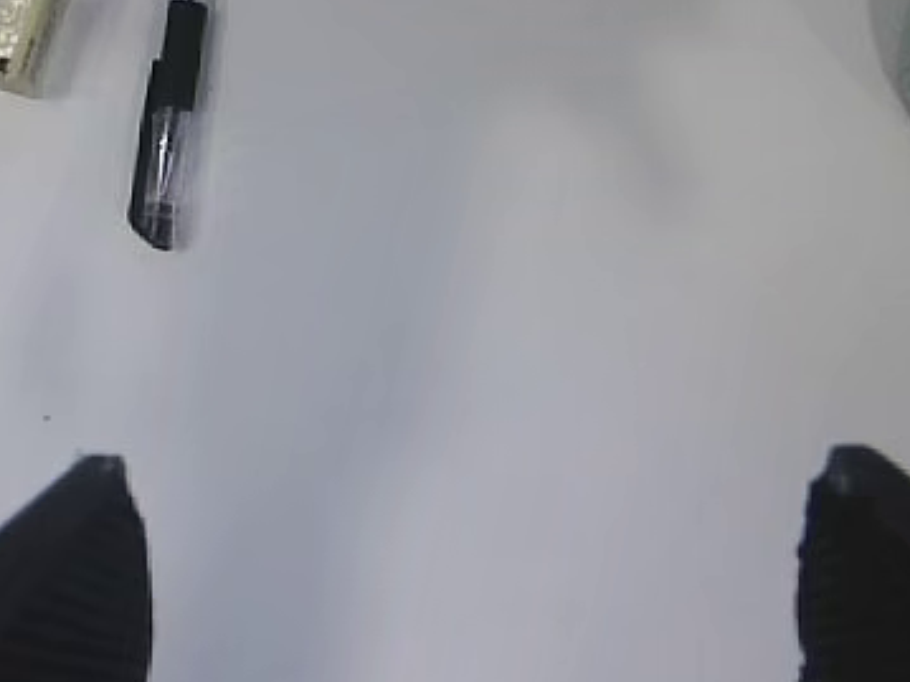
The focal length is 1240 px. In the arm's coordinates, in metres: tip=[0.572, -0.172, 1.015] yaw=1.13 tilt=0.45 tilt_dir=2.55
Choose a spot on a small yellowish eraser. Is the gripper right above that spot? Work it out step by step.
Small yellowish eraser: pixel (29, 1)
Spot straight below the gripper: (396, 330)
Gap right in the image ≈ -0.094 m
Gap up in the image ≈ 0.087 m
Image right, in the arm's axes = (cos(yaw), sin(yaw)) = (cos(1.13), sin(1.13)) = (0.427, 0.904)
Image up, in the arm's axes = (-sin(yaw), cos(yaw)) = (-0.904, 0.427)
Move = gap right × image right + gap up × image up = -0.094 × (0.427, 0.904) + 0.087 × (-0.904, 0.427) = (-0.119, -0.048) m
Goal = tip + move = (0.572, -0.172) + (-0.119, -0.048) = (0.453, -0.220) m
Distance to move = √((-0.119)² + (-0.048)²) = 0.128 m
Lined up (within 0.02 m)? 0.128 ≥ 0.02, so no
